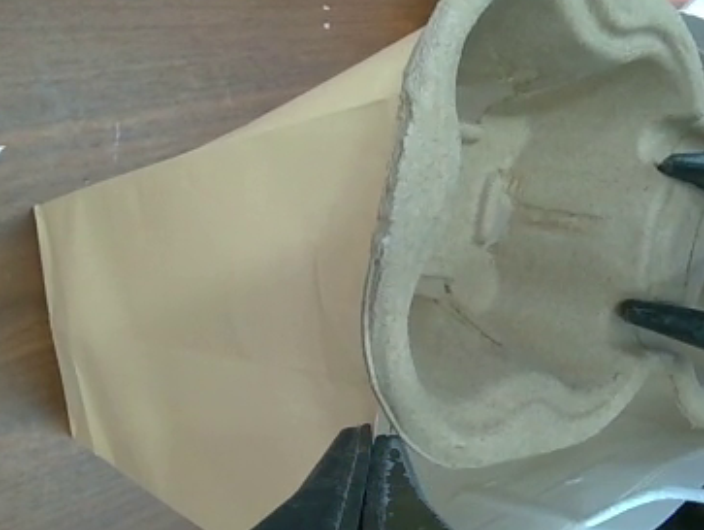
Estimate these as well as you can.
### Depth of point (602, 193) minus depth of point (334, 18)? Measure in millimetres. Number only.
-259

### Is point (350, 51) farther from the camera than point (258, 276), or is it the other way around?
point (350, 51)

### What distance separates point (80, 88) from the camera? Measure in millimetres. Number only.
374

